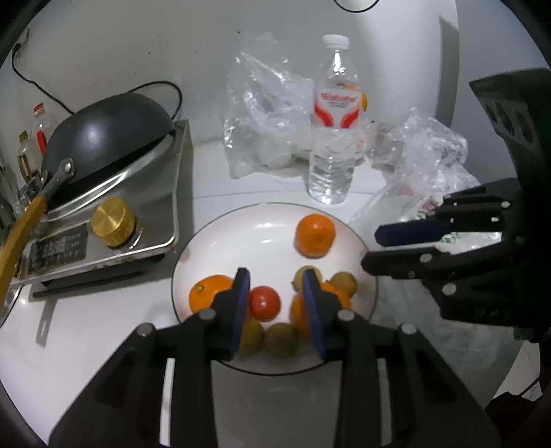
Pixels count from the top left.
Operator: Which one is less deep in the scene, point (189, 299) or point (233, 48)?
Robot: point (189, 299)
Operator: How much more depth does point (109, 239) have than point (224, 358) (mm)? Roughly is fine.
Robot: roughly 66 millimeters
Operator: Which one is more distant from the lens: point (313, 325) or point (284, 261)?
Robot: point (284, 261)
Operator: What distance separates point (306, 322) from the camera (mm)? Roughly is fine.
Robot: roughly 124 millimeters
